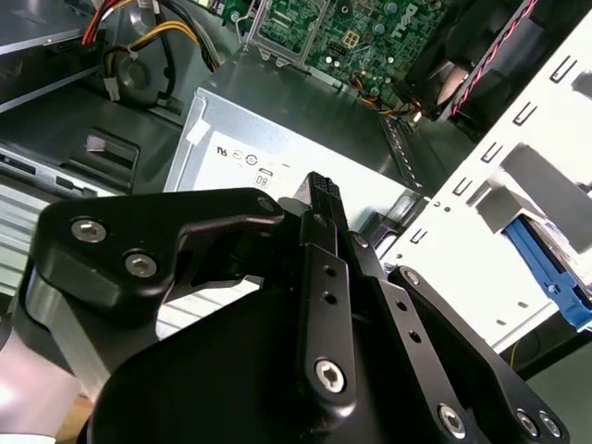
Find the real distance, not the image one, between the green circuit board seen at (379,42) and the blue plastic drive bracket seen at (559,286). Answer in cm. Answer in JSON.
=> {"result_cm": 24.1}
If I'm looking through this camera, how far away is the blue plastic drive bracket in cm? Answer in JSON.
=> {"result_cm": 28.6}
